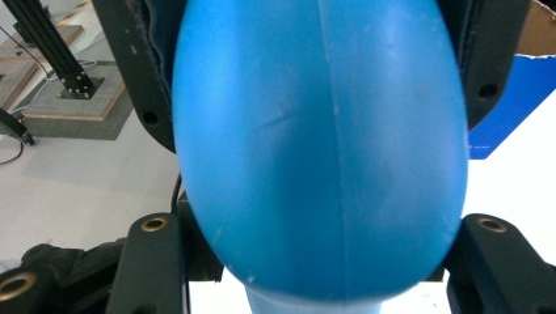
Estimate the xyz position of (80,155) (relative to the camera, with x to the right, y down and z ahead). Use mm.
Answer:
(-881, -7, 1266)

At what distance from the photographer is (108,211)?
1.097 m

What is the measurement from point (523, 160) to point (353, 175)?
45.1cm

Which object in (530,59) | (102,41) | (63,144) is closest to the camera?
(530,59)

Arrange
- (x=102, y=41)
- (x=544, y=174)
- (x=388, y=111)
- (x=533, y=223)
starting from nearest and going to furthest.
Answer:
(x=388, y=111), (x=533, y=223), (x=544, y=174), (x=102, y=41)

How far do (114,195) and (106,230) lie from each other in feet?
0.496

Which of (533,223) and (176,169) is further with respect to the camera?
(176,169)

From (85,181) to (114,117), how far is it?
1.231 feet

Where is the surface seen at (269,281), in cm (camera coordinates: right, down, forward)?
(-0.2, 2.7, 6.0)

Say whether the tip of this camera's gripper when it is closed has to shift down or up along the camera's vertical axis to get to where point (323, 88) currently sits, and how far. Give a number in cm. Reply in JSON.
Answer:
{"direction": "up", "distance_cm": 1.9}

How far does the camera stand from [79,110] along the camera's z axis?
140.0cm

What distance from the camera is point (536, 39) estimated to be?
30.8 centimetres

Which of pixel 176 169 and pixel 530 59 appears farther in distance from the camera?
pixel 176 169

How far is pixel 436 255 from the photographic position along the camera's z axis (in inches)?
2.48

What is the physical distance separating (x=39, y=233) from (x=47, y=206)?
115mm

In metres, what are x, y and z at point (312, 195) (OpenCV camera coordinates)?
(0.007, 0.008, 0.055)

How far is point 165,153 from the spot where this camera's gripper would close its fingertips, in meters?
1.258

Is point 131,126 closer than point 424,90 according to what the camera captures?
No

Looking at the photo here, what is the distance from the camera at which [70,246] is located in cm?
101.5

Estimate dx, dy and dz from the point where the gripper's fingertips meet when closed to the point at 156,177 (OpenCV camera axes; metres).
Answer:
(-0.514, 0.080, 1.078)

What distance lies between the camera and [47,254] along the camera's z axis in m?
0.405

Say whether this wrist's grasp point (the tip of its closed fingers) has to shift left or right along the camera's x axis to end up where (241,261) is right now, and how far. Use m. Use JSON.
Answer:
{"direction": "left", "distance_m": 0.016}

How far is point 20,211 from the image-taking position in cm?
110.3

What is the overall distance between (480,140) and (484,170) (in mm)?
48

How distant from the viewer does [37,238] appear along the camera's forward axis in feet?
3.395

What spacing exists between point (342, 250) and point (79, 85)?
5.774ft

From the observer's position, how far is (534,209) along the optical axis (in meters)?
0.332
